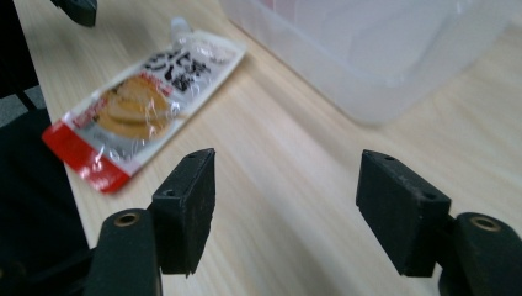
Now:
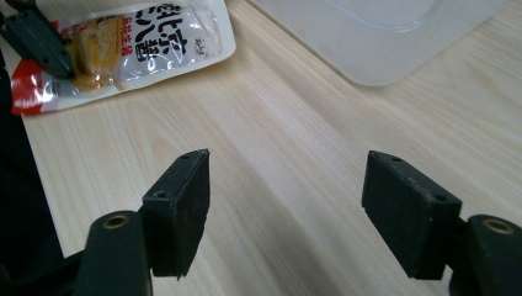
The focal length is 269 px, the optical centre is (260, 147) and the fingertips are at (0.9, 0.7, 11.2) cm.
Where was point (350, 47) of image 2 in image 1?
[349, 91]
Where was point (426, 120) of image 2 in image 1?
[418, 154]
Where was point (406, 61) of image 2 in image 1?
[398, 103]
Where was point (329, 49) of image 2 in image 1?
[331, 90]
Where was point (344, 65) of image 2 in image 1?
[344, 105]
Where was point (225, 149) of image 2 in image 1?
[238, 177]
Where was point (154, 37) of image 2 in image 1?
[180, 71]
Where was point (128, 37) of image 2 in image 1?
[158, 82]
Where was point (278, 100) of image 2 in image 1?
[286, 135]
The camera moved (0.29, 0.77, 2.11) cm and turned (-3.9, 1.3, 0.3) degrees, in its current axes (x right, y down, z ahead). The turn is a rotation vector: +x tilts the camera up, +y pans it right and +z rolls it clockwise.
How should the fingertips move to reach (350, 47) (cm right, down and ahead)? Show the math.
In image 1: (349, 91)
Lens distortion: small
Without the rotation = (349, 91) rotated by (3.9, -1.3, -0.3) degrees = (343, 72)
Shift in y = 72 - 47 = 25 px
Pixels from centre = 72 - 147 = -75 px
Depth = (focal length * move down - pixels from centre * move ahead) / shift = (269 * 0.77 - (-75) * 2.11) / 25 = (207.13 - (-158.25)) / 25 = 365.38 / 25 = 14.6 cm
Right of the camera = (x - centre x) * depth / focal length = (350 - 260) * 14.6 / 269 = 4.9 cm
Down from the camera = (y - centre y) * depth / focal length = (47 - 147) * 14.6 / 269 = -5.4 cm
Offset = (right, down, depth) - fingertips = (4.9, -5.4, 14.6) - (0.9, 0.7, 11.2) = (4.0, -6.1, 3.4) cm
Is that point where the fingertips would close? no
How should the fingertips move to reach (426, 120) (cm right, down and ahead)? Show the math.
In image 1: (418, 154)
Lens distortion: small
Without the rotation = (418, 154) rotated by (3.9, -1.3, -0.3) degrees = (410, 135)
Shift in x = 410 - 426 = -16 px
Pixels from centre = 410 - 260 = 150 px
Depth = (focal length * move right - pixels from centre * move ahead) / shift = (269 * 0.29 - 150 * 2.11) / (-16) = (78.01 - 316.5) / (-16) = -238.49 / (-16) = 14.9 cm
Right of the camera = (x - centre x) * depth / focal length = (426 - 260) * 14.9 / 269 = 9.2 cm
Down from the camera = (y - centre y) * depth / focal length = (120 - 147) * 14.9 / 269 = -1.5 cm
Offset = (right, down, depth) - fingertips = (9.2, -1.5, 14.9) - (0.9, 0.7, 11.2) = (8.3, -2.2, 3.7) cm
Is that point where the fingertips would close? no
